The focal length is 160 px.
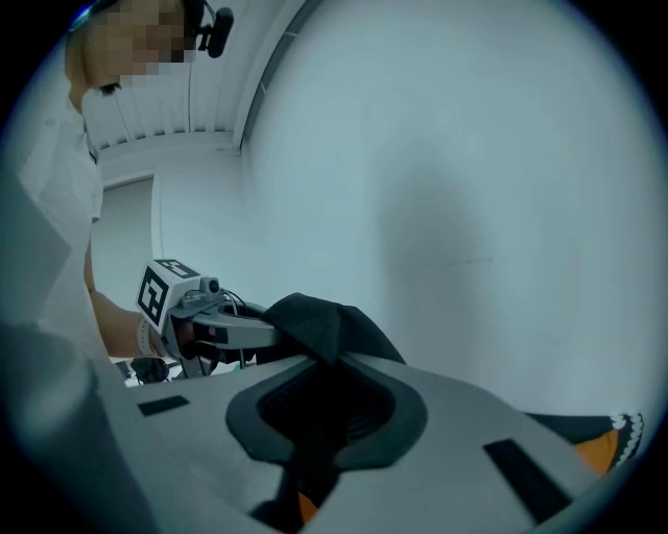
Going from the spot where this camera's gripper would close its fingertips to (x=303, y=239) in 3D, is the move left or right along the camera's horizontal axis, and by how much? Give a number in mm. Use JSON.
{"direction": "left", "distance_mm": 145}

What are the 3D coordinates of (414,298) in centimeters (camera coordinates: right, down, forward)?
(21.1, 7.5, 38.3)

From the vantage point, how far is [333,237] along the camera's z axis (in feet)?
1.938

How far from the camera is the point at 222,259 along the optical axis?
1271 millimetres

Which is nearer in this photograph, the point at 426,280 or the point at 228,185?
the point at 426,280

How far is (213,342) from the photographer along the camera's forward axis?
14.6cm

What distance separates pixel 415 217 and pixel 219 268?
5.016 feet

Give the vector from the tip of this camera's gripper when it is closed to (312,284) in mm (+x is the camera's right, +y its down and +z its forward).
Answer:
(-99, 17, 663)

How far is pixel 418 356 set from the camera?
1.292ft

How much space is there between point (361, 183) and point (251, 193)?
1.383 meters

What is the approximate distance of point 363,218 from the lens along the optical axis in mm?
466

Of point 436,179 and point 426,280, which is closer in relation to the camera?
point 436,179

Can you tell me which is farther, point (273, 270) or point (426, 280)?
point (273, 270)

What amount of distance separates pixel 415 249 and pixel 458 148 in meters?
0.247

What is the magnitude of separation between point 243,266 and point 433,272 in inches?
58.75

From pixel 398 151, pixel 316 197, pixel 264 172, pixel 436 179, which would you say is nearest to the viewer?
pixel 436 179

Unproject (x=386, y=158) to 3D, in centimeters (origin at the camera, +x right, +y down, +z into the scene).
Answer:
(14.0, -30.0, 35.9)

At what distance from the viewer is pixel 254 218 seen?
1.393 metres

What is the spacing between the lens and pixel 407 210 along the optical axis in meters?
0.354

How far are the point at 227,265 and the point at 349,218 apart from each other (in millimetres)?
1294

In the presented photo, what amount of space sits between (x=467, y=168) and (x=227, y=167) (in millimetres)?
2016

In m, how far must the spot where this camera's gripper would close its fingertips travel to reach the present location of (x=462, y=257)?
0.333

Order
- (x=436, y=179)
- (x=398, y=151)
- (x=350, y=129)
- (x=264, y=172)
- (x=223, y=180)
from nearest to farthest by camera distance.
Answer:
(x=436, y=179) → (x=398, y=151) → (x=350, y=129) → (x=264, y=172) → (x=223, y=180)

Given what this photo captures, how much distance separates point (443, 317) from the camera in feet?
1.076

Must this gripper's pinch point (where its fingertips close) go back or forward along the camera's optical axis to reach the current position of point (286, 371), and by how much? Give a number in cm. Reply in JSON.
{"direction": "back", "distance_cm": 3.2}

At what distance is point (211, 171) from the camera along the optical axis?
124.6cm

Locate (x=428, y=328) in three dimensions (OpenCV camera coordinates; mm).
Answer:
(244, 150, 361)
